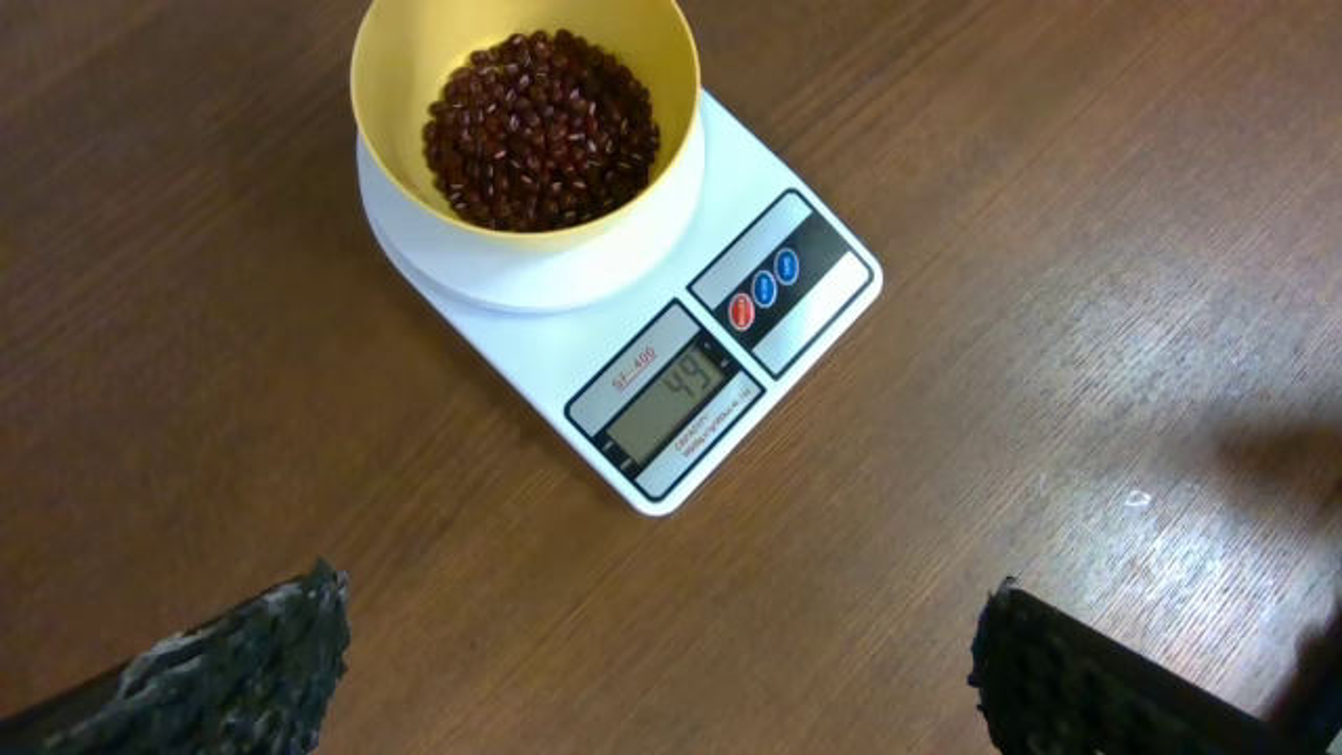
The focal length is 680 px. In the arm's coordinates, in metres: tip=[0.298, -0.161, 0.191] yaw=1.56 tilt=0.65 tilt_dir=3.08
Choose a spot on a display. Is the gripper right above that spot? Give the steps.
Display: at (686, 380)
Spot straight below the gripper: (650, 550)
Gap right in the image ≈ 0.014 m
Gap up in the image ≈ 0.071 m
Image right, in the arm's axes = (cos(yaw), sin(yaw)) = (cos(1.56), sin(1.56)) = (0.011, 1.000)
Image up, in the arm's axes = (-sin(yaw), cos(yaw)) = (-1.000, 0.011)
Move = gap right × image right + gap up × image up = 0.014 × (0.011, 1.000) + 0.071 × (-1.000, 0.011) = (-0.071, 0.015) m
Goal = tip + move = (0.298, -0.161) + (-0.071, 0.015) = (0.227, -0.146) m
Distance to move = √((-0.071)² + 0.015²) = 0.073 m
Lined up (within 0.02 m)? 0.073 ≥ 0.02, so no
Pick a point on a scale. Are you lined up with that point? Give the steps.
Scale: at (655, 332)
Spot straight below the gripper: (650, 550)
Gap right in the image ≈ 0.000 m
Gap up in the image ≈ 0.090 m
Image right, in the arm's axes = (cos(yaw), sin(yaw)) = (cos(1.56), sin(1.56)) = (0.011, 1.000)
Image up, in the arm's axes = (-sin(yaw), cos(yaw)) = (-1.000, 0.011)
Move = gap right × image right + gap up × image up = 0.000 × (0.011, 1.000) + 0.090 × (-1.000, 0.011) = (-0.090, 0.001) m
Goal = tip + move = (0.298, -0.161) + (-0.090, 0.001) = (0.208, -0.160) m
Distance to move = √((-0.090)² + 0.001²) = 0.090 m
Lined up (within 0.02 m)? 0.090 ≥ 0.02, so no
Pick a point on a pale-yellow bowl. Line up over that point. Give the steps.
Pale-yellow bowl: at (422, 34)
Spot straight below the gripper: (650, 550)
Gap right in the image ≈ -0.089 m
Gap up in the image ≈ 0.191 m
Image right, in the arm's axes = (cos(yaw), sin(yaw)) = (cos(1.56), sin(1.56)) = (0.011, 1.000)
Image up, in the arm's axes = (-sin(yaw), cos(yaw)) = (-1.000, 0.011)
Move = gap right × image right + gap up × image up = -0.089 × (0.011, 1.000) + 0.191 × (-1.000, 0.011) = (-0.192, -0.087) m
Goal = tip + move = (0.298, -0.161) + (-0.192, -0.087) = (0.106, -0.248) m
Distance to move = √((-0.192)² + (-0.087)²) = 0.211 m
Lined up already (within 0.02 m)? 0.211 ≥ 0.02, so no
